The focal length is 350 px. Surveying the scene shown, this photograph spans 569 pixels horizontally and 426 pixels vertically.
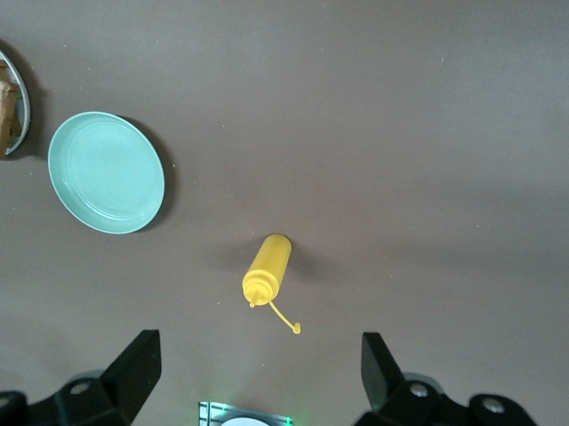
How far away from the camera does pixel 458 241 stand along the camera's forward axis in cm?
52.2

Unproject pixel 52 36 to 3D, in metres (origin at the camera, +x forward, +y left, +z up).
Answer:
(0.513, 0.352, 0.268)

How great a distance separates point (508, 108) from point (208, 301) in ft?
1.838

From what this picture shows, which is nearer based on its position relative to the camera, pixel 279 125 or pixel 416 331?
pixel 279 125

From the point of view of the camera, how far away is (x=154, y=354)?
14.4cm

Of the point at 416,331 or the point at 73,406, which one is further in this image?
the point at 416,331

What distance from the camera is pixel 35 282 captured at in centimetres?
67.0

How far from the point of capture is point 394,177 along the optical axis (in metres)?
0.506

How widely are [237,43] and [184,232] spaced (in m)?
0.311

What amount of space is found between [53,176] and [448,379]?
2.503ft

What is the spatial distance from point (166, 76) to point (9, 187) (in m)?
0.368

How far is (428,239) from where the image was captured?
52.8 cm

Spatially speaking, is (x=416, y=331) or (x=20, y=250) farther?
(x=20, y=250)

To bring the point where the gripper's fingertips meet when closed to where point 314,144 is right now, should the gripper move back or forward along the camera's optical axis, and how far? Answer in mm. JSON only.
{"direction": "forward", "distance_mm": 344}

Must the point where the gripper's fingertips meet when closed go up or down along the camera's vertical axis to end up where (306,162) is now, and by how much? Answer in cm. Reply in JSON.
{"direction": "up", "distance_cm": 13.7}

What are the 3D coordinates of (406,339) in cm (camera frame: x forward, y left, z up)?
(59.3, -20.8, -21.7)

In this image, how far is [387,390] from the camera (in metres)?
0.112

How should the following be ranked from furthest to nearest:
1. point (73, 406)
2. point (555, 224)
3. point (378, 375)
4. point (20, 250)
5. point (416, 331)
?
1. point (20, 250)
2. point (416, 331)
3. point (555, 224)
4. point (378, 375)
5. point (73, 406)

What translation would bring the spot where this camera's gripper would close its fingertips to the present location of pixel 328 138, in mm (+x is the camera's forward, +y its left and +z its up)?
(338, -72, 171)

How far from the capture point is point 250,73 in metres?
0.489

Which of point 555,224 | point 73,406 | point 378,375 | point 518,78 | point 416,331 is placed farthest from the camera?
point 416,331

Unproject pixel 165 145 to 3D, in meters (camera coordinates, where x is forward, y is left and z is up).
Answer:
(0.543, 0.191, 0.108)

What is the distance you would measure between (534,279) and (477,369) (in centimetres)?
19.0

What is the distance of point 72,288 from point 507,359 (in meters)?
0.801

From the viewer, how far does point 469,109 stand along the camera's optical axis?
1.523 ft

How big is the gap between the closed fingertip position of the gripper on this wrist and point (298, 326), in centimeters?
31.0

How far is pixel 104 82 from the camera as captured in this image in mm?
524
